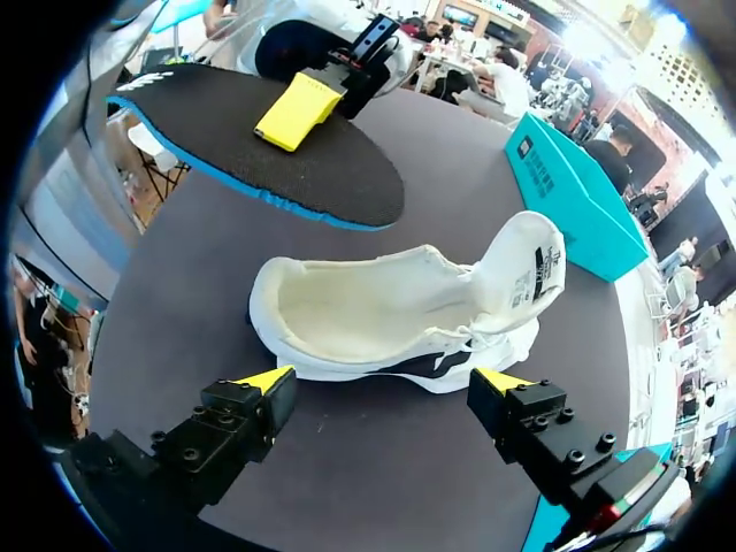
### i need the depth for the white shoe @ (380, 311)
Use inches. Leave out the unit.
7

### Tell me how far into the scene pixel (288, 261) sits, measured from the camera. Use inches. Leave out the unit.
5

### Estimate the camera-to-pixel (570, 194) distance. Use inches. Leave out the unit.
11

